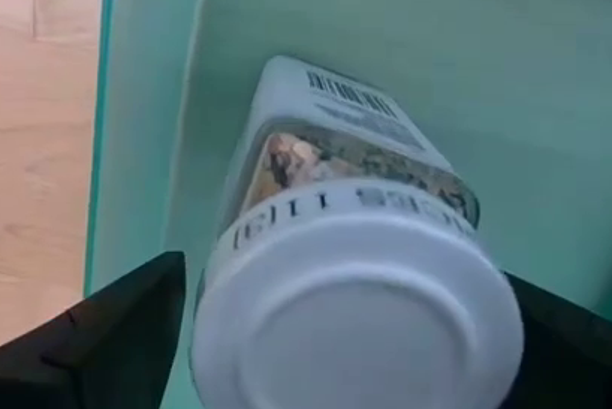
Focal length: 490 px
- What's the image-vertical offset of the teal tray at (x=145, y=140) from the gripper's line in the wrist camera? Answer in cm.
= 1.2 up
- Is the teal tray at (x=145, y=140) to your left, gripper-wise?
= yes
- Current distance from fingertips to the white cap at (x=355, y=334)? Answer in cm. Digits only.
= 4.4
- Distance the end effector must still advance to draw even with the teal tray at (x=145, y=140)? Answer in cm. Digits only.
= 6.7
